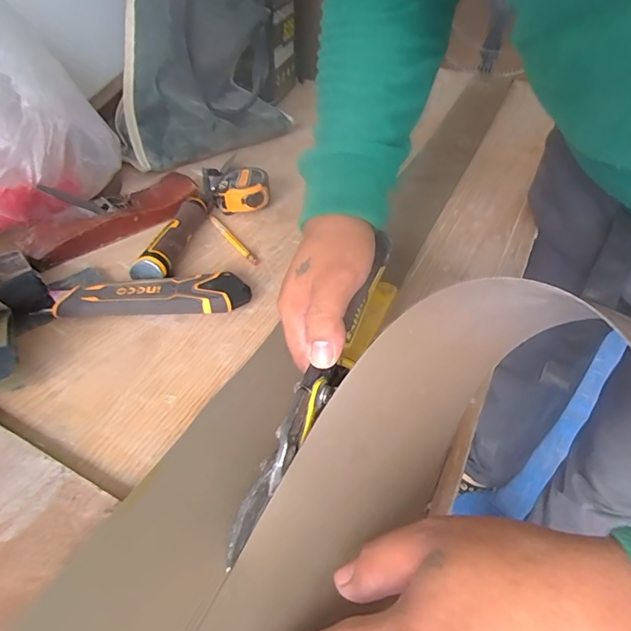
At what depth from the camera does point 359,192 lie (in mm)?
305

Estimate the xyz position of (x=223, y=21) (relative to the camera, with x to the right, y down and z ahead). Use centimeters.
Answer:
(-12.2, -39.0, 57.8)

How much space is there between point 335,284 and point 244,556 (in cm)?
16.4

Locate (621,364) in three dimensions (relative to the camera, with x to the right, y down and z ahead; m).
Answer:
(0.348, 0.056, 0.495)

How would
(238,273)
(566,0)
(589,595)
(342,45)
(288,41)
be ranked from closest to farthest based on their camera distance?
1. (589,595)
2. (566,0)
3. (342,45)
4. (238,273)
5. (288,41)

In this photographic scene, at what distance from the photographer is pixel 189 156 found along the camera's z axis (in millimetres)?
607

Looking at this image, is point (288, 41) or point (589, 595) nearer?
point (589, 595)

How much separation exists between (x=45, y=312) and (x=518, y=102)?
3.134 ft

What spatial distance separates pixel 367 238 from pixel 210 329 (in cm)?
17.2

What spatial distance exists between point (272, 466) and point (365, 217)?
17.7 cm

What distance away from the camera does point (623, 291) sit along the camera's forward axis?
416mm

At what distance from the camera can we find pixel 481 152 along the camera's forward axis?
2.241ft

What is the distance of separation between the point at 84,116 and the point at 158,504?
1.098ft

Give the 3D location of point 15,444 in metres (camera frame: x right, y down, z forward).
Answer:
(-0.202, 0.087, 0.293)

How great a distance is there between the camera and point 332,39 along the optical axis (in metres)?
0.334

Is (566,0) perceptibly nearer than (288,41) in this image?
Yes

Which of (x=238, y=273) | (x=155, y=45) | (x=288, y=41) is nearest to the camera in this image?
(x=238, y=273)

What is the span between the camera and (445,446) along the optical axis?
0.285 meters

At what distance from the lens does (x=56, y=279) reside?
1.421 ft

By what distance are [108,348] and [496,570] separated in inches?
12.90

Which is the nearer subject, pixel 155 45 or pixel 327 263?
pixel 327 263

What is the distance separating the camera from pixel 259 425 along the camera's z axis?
30.8 cm

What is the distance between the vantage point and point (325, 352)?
0.892 ft
